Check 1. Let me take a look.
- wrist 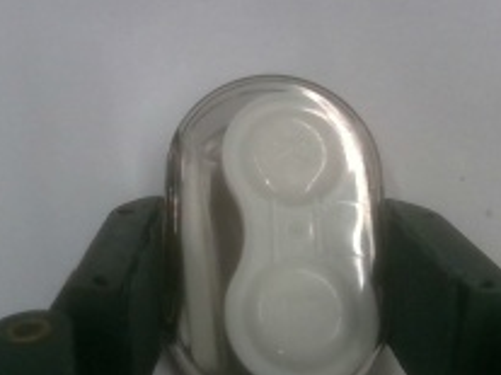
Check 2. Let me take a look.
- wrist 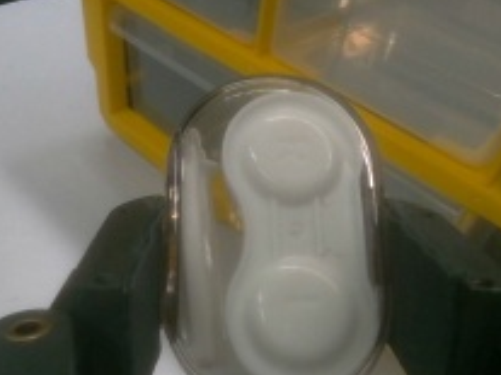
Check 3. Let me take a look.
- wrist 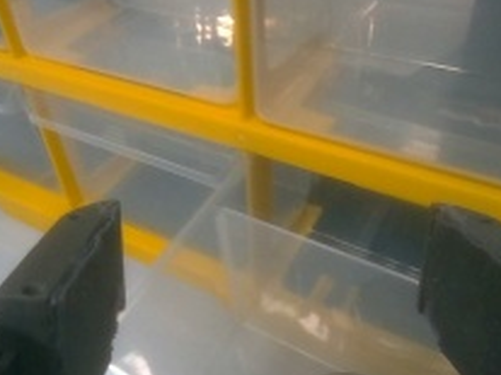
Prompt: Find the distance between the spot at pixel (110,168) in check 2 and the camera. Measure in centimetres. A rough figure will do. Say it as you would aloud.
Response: Thirty-seven centimetres

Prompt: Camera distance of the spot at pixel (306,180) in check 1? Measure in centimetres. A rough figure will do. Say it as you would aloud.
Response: Nine centimetres

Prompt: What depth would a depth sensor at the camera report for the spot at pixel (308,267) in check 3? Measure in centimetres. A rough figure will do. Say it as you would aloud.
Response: Eighteen centimetres

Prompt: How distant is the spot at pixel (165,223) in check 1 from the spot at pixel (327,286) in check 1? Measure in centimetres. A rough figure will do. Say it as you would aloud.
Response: Three centimetres

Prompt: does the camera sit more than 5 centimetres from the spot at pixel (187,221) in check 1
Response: Yes

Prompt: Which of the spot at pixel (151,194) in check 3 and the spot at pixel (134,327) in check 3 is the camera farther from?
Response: The spot at pixel (151,194) in check 3

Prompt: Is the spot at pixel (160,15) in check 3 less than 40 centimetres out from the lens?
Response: Yes

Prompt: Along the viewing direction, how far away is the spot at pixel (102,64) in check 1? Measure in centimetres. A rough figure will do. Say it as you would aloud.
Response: Thirteen centimetres

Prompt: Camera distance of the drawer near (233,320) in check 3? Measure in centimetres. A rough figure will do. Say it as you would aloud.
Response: Twenty-five centimetres

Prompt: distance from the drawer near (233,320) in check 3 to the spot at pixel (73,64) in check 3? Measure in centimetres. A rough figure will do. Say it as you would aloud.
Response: Fourteen centimetres

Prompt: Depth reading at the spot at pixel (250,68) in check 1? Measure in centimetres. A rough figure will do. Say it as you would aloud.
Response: Thirteen centimetres

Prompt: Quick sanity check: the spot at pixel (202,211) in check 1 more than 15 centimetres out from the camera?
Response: No

